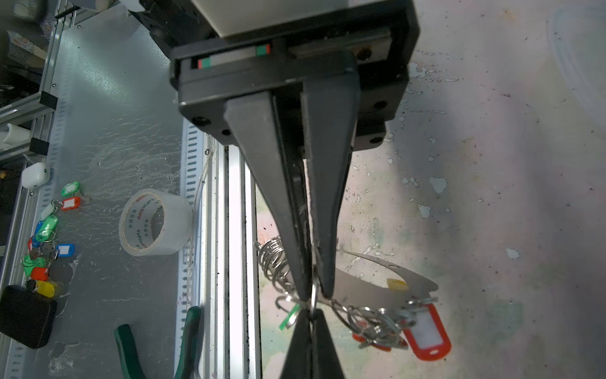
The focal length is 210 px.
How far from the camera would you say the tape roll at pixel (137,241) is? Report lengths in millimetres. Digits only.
328

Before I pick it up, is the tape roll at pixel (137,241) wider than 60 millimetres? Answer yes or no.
yes

